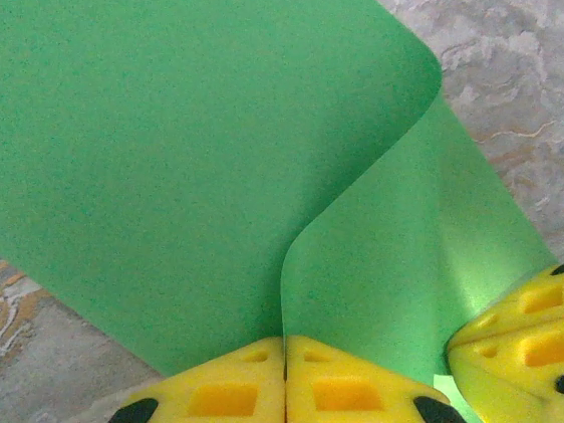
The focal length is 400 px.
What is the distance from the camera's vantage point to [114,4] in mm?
76

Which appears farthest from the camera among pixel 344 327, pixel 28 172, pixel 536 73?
pixel 536 73

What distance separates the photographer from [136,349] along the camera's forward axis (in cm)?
8.2

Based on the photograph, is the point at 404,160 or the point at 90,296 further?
the point at 404,160

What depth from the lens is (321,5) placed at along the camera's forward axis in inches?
3.64

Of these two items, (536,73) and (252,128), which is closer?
(252,128)

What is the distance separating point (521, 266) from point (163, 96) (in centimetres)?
11.4

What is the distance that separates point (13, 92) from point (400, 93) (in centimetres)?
8.6

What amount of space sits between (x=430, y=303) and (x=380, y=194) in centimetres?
3.5

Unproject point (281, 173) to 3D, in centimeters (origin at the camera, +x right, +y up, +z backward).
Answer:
(0.0, 0.9, -9.1)

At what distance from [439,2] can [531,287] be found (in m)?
0.084

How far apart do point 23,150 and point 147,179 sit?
0.074 ft

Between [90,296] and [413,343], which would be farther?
[413,343]

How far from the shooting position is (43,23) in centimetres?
7.2

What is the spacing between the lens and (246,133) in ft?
0.286

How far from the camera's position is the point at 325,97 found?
9.4 cm

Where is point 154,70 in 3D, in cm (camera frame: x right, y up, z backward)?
(-2.6, 2.9, -7.9)

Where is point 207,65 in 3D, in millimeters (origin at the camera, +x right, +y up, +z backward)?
(-16, 31, -83)

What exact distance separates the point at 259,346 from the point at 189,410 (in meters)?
0.023

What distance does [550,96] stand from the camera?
124 millimetres

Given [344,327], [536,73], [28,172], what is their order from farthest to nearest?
[536,73] > [344,327] > [28,172]

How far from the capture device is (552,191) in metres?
0.127

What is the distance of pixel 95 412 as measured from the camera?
8.0cm
